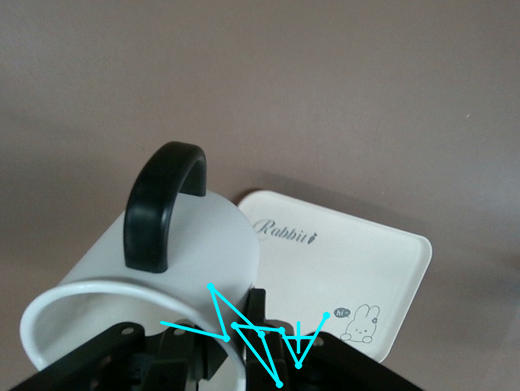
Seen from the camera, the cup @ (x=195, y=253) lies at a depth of 0.148m.
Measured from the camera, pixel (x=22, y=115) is 0.285m away.
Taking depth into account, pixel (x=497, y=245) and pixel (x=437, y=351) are 0.205m apart.
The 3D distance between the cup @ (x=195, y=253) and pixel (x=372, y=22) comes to 0.346m.
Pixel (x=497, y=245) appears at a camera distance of 0.512m.
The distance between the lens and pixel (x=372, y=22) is 0.358m.
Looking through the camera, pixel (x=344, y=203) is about 0.408m away.
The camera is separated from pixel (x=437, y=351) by 0.535m.
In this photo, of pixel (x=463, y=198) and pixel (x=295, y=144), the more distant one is pixel (x=463, y=198).
